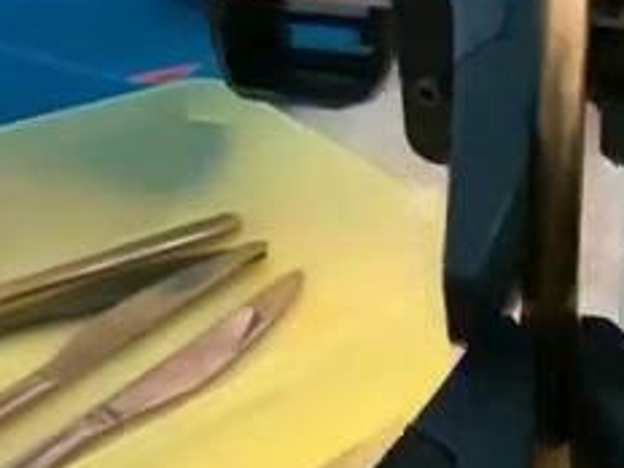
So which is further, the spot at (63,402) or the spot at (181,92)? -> The spot at (181,92)
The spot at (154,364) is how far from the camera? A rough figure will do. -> 36 cm
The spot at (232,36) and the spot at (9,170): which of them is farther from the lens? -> The spot at (9,170)
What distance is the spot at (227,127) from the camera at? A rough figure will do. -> 43 cm
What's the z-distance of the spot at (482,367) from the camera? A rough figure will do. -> 9 cm
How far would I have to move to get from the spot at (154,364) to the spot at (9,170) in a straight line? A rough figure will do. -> 11 cm
